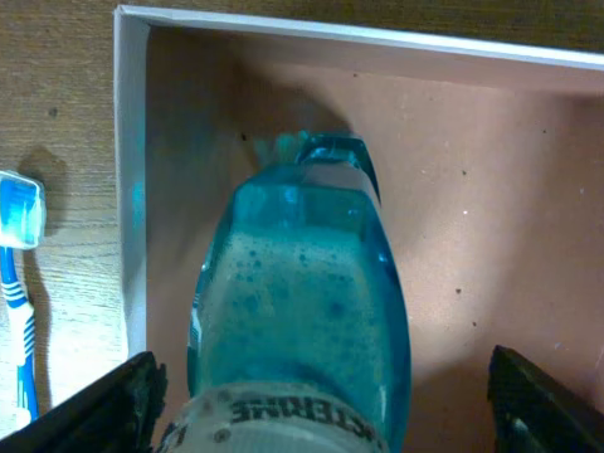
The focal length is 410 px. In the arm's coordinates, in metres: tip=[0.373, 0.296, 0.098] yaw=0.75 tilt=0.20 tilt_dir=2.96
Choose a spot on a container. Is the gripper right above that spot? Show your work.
Container: pixel (541, 146)
Going straight down, the gripper lands at: (337, 239)
Offset right in the image ≈ 0.087 m
Offset up in the image ≈ 0.046 m
Image right, in the arm's axes = (cos(yaw), sin(yaw)) = (cos(0.75), sin(0.75)) = (0.732, 0.682)
Image up, in the arm's axes = (-sin(yaw), cos(yaw)) = (-0.682, 0.732)
Move = offset right × image right + offset up × image up = 0.087 × (0.732, 0.682) + 0.046 × (-0.682, 0.732) = (0.032, 0.093) m
Target = tip + move = (0.373, 0.296) + (0.032, 0.093) = (0.405, 0.389) m
Length of the move = √(0.032² + 0.093²) = 0.098 m
Lined up (within 0.02 m)? 0.098 ≥ 0.02, so no
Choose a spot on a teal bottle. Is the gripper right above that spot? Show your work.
Teal bottle: pixel (301, 321)
Going straight down, the gripper lands at: (337, 239)
Offset right in the image ≈ 0.000 m
Offset up in the image ≈ 0.021 m, ignoring height (the point only appears below the landing spot because of the viewpoint)
Image right, in the arm's axes = (cos(yaw), sin(yaw)) = (cos(0.75), sin(0.75)) = (0.732, 0.682)
Image up, in the arm's axes = (-sin(yaw), cos(yaw)) = (-0.682, 0.732)
Move = offset right × image right + offset up × image up = 0.000 × (0.732, 0.682) + 0.021 × (-0.682, 0.732) = (-0.014, 0.015) m
Target = tip + move = (0.373, 0.296) + (-0.014, 0.015) = (0.359, 0.311) m
Length of the move = √((-0.014)² + 0.015²) = 0.021 m
Lined up (within 0.02 m)? 0.021 ≥ 0.02, so no
